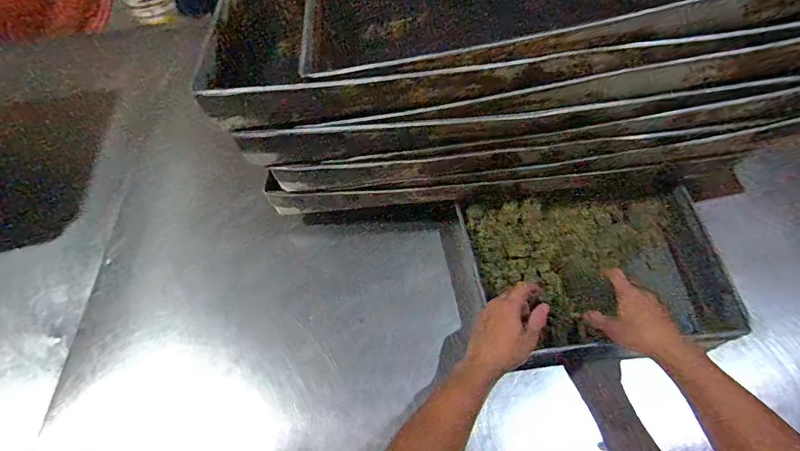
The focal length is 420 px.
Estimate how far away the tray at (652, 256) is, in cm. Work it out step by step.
Opposite edges: (481, 286), (722, 260)
Actual size ≈ 39.0 cm
Size in pixels = sqrt((722 - 481)^2 + (286 - 260)^2) = 242 px
Distance = focal length * actual size / size in pixels = 420 * 39.0 / 242 = 67.7 cm
